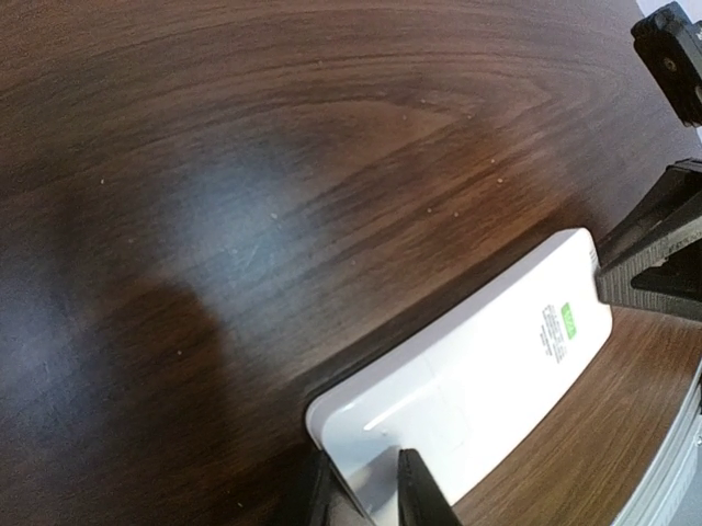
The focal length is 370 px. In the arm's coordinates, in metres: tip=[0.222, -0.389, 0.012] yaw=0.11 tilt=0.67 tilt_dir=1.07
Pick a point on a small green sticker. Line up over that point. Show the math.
Small green sticker: at (566, 312)
Spot straight below the gripper: (364, 465)
Gap right in the image ≈ 0.083 m
Gap up in the image ≈ 0.042 m
Image right, in the arm's axes = (cos(yaw), sin(yaw)) = (cos(0.11), sin(0.11)) = (0.994, 0.110)
Image up, in the arm's axes = (-sin(yaw), cos(yaw)) = (-0.110, 0.994)
Move = gap right × image right + gap up × image up = 0.083 × (0.994, 0.110) + 0.042 × (-0.110, 0.994) = (0.078, 0.051) m
New position = tip + move = (0.222, -0.389) + (0.078, 0.051) = (0.300, -0.338) m
Length of the move = √(0.078² + 0.051²) = 0.093 m
Lined up before the move (within 0.02 m)? 0.093 ≥ 0.02, so no
